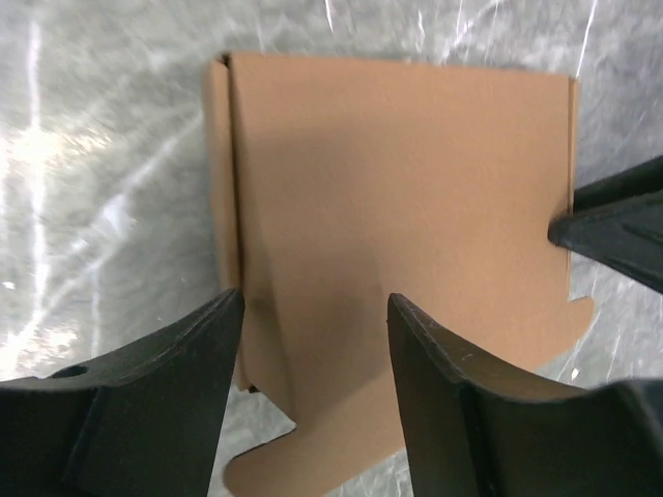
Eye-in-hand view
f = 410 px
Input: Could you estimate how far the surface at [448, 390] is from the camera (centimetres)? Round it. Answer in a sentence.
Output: Looking through the camera, the surface at [448, 390] is about 7 centimetres away.
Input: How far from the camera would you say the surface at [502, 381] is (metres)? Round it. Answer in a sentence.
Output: The camera is separated from the surface at [502, 381] by 0.07 metres.
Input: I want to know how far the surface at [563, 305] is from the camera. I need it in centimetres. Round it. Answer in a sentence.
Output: Along the camera's viewing axis, the surface at [563, 305] is 24 centimetres out.
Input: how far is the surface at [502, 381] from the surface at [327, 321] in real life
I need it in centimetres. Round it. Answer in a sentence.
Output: The estimated distance from the surface at [502, 381] to the surface at [327, 321] is 9 centimetres.
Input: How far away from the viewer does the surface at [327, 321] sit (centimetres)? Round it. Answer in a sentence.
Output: From where the picture was taken, the surface at [327, 321] is about 16 centimetres away.
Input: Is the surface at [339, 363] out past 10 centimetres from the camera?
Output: Yes
